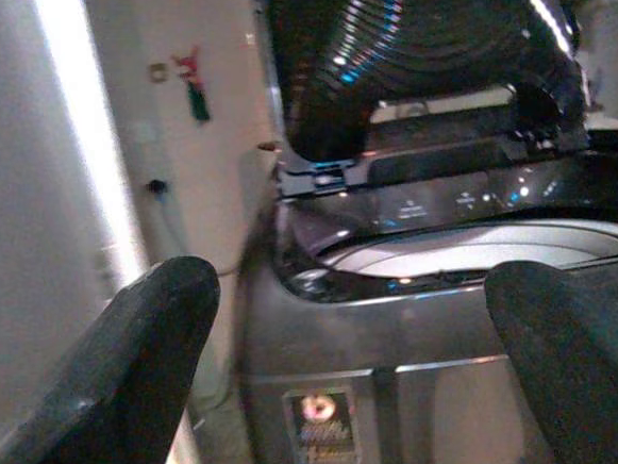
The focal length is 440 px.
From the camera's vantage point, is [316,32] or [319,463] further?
[316,32]

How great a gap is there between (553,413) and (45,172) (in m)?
0.244

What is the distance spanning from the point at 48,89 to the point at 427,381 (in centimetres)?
30.1

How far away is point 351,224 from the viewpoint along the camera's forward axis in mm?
643

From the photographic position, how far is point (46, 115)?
0.230 meters

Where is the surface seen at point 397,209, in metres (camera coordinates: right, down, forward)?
(0.132, -0.035, 0.650)

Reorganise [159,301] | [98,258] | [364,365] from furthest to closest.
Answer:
[364,365], [98,258], [159,301]

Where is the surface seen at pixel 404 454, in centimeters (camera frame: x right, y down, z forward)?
(7.2, 16.9, 32.6)

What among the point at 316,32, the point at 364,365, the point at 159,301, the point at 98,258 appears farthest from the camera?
the point at 316,32

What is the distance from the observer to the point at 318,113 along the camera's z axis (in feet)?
1.954

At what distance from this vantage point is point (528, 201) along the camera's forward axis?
62.8 centimetres

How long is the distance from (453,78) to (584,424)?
0.596 meters

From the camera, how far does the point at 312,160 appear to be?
632 millimetres

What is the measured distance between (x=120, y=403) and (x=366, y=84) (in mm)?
573

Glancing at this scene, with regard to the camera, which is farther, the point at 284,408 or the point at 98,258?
the point at 284,408

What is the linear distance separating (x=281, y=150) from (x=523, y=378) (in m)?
0.567

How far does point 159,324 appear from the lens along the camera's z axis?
7.3 centimetres

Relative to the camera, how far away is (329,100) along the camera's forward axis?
0.587 metres

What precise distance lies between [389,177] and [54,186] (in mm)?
493

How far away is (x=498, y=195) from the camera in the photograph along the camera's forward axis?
2.093ft

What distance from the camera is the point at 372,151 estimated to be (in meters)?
0.646

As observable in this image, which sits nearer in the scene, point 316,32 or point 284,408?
point 284,408

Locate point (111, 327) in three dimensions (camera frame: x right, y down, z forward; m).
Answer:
(-0.031, 0.015, 0.069)
